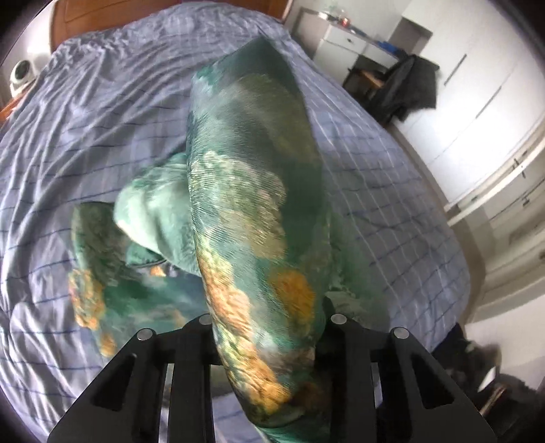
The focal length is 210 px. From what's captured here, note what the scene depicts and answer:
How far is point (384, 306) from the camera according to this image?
25.9 cm

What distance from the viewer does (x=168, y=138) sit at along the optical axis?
33.2 cm

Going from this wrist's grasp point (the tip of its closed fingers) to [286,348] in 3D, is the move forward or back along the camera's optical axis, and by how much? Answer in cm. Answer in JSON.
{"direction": "back", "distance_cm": 7.7}

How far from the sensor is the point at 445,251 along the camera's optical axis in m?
0.40

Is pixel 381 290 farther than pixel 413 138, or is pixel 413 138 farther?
pixel 413 138

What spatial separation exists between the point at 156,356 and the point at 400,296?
1.100ft

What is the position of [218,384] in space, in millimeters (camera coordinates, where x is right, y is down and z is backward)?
(-55, 165, -170)

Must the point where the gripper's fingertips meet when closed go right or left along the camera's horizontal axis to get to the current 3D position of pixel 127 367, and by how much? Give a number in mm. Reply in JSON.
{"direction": "left", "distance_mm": 48}

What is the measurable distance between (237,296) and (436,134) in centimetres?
230.8

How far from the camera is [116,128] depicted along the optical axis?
0.958ft

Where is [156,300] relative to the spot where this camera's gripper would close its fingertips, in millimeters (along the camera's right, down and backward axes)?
(-118, 42, -55)

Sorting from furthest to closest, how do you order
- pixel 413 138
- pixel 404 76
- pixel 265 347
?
pixel 413 138
pixel 404 76
pixel 265 347

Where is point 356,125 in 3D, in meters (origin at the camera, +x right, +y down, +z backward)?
(0.242, -0.288, -0.519)

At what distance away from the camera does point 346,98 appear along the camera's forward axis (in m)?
0.63

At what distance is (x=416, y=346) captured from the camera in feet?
0.18

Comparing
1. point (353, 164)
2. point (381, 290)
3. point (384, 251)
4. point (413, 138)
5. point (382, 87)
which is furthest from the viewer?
point (413, 138)

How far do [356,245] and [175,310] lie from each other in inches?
10.18

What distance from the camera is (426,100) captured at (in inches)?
50.17

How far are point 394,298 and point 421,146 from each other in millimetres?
2114

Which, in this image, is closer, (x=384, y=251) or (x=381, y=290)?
(x=381, y=290)

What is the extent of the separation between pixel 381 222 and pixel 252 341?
360 mm

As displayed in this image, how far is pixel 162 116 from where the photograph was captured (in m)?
0.35

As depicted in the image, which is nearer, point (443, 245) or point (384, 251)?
point (384, 251)

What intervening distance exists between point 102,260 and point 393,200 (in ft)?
1.65

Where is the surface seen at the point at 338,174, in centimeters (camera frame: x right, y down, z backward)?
(12.5, -9.6, -37.2)

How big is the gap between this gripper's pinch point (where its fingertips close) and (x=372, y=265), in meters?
0.23

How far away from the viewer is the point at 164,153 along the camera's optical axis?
1.036ft
